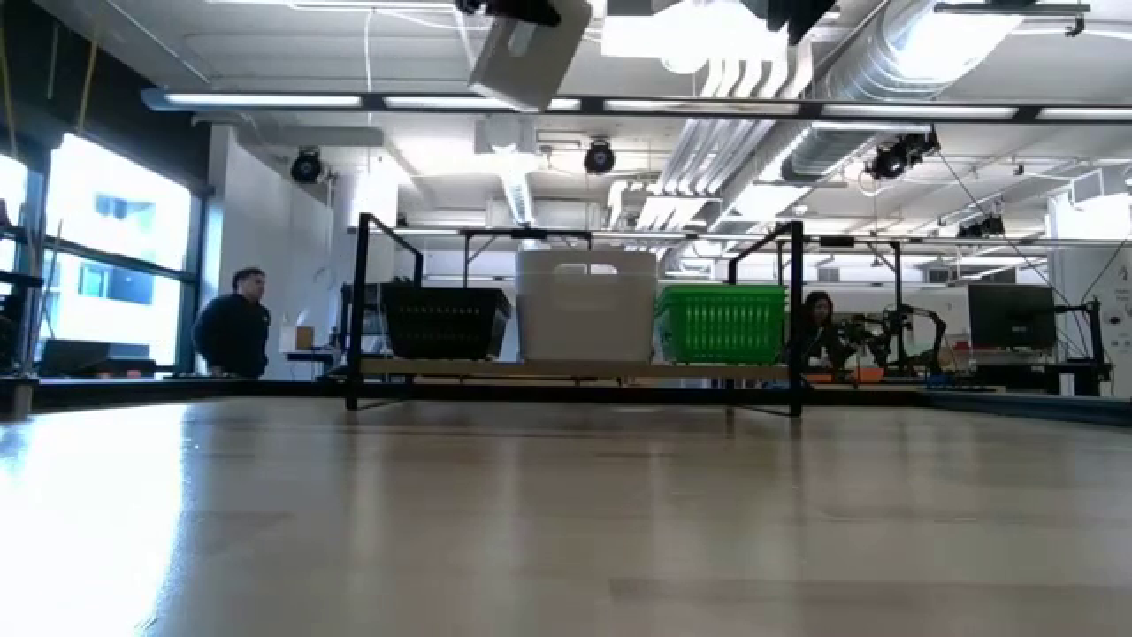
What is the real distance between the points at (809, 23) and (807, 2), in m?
0.016
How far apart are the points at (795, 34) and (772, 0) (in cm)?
3.4
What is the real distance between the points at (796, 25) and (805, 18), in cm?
0.8
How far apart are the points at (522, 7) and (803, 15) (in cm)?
28.1
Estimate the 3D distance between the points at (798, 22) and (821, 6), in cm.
1.9
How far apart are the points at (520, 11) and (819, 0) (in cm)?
29.1
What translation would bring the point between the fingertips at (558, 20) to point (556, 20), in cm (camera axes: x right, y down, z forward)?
-0.2, 0.3, -0.5
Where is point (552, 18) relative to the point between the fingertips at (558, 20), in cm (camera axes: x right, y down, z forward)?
-0.6, 0.2, -0.8
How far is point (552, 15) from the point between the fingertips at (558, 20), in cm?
1.1
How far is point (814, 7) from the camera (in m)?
0.441
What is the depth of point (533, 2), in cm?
59.2
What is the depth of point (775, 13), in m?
0.436
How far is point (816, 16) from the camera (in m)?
0.445
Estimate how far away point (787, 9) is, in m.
0.428
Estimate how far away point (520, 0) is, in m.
0.588
